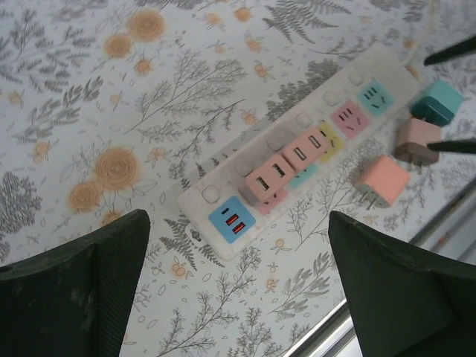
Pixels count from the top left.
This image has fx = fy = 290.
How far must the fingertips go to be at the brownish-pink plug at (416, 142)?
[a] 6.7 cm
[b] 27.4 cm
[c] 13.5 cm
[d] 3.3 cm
[b] 27.4 cm

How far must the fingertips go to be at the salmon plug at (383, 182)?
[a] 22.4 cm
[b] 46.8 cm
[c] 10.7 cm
[a] 22.4 cm

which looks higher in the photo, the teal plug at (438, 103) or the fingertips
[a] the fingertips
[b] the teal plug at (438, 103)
[b] the teal plug at (438, 103)

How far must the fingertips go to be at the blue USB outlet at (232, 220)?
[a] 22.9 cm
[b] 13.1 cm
[b] 13.1 cm

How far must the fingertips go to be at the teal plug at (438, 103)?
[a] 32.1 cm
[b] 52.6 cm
[a] 32.1 cm

